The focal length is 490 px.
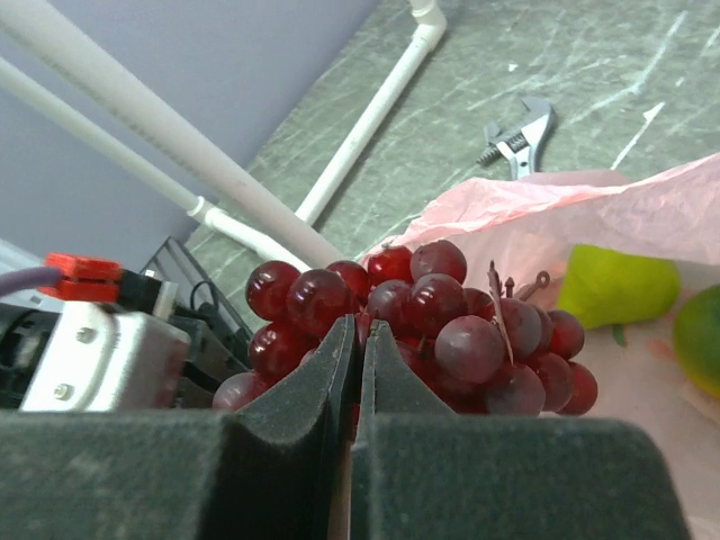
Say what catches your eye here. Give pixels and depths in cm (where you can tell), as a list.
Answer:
- yellow-green fruit (618,287)
- bag (705,214): 22.0 cm

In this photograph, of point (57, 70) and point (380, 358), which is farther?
point (57, 70)

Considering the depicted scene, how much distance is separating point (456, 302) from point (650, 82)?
419 mm

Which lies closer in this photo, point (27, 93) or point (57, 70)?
point (57, 70)

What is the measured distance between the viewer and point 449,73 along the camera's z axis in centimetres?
60.8

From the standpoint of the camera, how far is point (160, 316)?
18.7cm

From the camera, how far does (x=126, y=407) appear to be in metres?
0.17

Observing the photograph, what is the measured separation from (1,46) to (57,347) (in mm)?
573

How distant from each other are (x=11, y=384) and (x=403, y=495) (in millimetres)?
243

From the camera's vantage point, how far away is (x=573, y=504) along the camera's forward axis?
2.9 cm

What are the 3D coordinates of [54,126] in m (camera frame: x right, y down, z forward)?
(-0.392, -0.185, 0.640)

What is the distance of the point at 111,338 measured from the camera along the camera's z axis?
0.17 metres

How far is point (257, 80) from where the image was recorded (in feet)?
2.48

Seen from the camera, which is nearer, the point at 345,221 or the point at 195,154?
the point at 195,154

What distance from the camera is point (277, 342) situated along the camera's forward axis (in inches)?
6.46

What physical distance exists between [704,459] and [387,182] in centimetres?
40.8

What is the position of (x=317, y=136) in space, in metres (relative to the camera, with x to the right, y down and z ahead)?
(-0.060, -0.191, 0.703)

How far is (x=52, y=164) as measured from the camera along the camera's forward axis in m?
0.66
